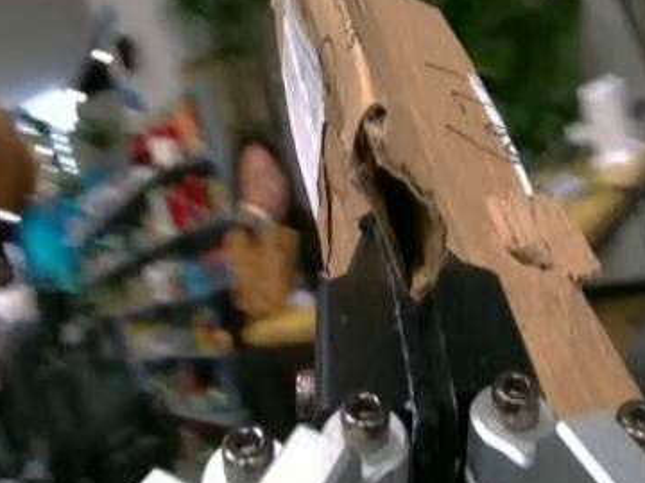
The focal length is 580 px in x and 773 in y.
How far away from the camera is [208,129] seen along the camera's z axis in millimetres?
2792

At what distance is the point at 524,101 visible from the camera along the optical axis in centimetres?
236.5

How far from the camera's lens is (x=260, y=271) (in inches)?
72.41

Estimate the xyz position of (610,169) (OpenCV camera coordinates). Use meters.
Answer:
(0.709, -0.134, 1.413)

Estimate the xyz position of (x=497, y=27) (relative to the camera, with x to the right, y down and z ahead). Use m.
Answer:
(0.720, -0.659, 2.380)

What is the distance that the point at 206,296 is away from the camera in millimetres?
2729

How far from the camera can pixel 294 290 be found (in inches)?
73.80

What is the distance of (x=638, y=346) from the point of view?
1.99 meters

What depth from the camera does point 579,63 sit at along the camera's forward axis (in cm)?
260.2

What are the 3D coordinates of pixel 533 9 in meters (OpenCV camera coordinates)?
(0.884, -0.728, 2.421)

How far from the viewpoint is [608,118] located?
1443mm

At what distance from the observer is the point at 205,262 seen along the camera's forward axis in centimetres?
284.3
